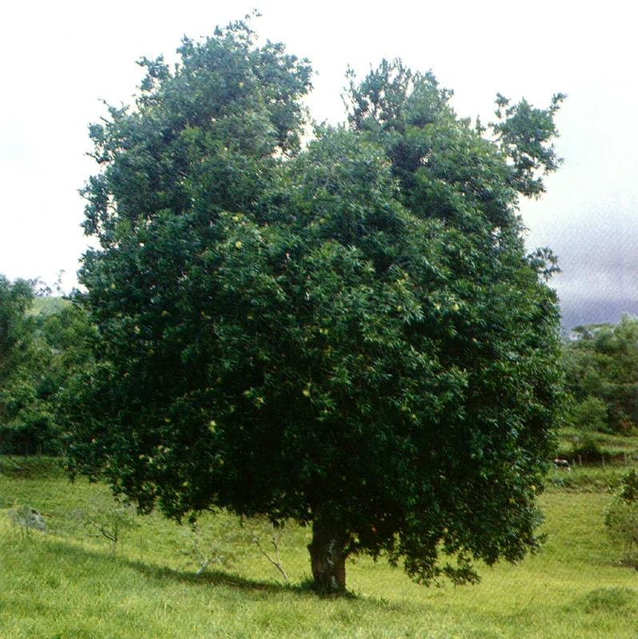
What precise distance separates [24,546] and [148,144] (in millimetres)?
10660

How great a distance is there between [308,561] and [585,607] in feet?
64.5

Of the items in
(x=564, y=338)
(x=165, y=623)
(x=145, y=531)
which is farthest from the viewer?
(x=145, y=531)

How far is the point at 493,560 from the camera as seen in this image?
18047 mm

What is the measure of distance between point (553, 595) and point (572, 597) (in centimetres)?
229

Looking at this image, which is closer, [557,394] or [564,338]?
[557,394]

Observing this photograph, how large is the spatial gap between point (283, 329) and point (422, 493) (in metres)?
5.98

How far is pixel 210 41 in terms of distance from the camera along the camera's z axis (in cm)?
1738

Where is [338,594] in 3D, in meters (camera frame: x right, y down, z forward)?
(0.58, 8.15, 18.61)

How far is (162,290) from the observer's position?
1559 centimetres

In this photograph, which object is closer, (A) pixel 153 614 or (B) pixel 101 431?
(A) pixel 153 614

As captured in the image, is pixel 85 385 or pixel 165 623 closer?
pixel 165 623

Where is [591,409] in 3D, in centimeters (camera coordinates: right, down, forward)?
(3055, 1009, 7062)

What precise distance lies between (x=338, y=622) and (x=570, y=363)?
58.9 meters

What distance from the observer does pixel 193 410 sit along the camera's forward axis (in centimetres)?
1491

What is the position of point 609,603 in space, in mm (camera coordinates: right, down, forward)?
(10168, 9944, 22016)

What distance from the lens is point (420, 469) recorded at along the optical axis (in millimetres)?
15703

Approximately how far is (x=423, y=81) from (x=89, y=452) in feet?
49.4

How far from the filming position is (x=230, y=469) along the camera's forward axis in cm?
1574

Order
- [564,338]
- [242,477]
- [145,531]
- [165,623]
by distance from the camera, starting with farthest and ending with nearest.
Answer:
[145,531] > [564,338] > [242,477] > [165,623]

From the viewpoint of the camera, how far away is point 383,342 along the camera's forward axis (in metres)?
13.2

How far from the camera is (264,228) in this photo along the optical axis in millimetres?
14219

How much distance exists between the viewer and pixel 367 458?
1537 cm
